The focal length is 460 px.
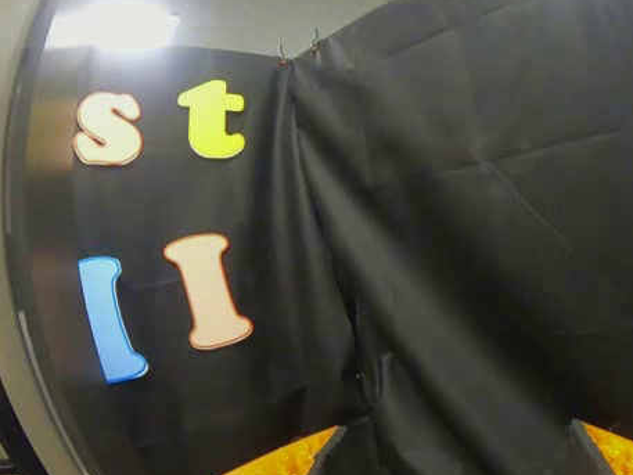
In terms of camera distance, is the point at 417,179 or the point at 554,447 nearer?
the point at 554,447

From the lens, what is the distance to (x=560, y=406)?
630mm

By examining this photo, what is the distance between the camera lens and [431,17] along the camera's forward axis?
2.941 ft

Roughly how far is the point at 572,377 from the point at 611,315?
0.146 meters

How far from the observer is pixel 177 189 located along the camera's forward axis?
3.582ft

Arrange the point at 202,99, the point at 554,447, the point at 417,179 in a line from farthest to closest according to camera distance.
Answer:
the point at 202,99 > the point at 417,179 > the point at 554,447

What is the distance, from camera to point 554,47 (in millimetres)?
631

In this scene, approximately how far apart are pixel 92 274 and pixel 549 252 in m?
0.897

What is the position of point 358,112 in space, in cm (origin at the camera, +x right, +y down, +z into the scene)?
(9.0, -35.0, 106.2)

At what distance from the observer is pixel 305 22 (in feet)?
5.375

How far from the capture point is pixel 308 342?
3.673 ft

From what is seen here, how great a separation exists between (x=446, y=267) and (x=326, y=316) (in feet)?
1.297

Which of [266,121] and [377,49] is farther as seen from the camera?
[266,121]

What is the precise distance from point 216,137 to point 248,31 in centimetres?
72.7

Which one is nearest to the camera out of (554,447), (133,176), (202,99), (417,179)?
(554,447)

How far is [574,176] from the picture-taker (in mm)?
606

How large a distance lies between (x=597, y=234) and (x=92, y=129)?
110.9 cm

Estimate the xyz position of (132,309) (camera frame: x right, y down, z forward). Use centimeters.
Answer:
(-42.3, 17.2, 92.1)

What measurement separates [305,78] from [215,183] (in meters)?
0.468

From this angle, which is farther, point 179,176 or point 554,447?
point 179,176

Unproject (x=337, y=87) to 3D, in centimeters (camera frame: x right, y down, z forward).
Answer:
(3.6, -45.8, 114.8)

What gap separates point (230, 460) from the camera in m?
0.935

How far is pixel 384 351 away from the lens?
1027 millimetres
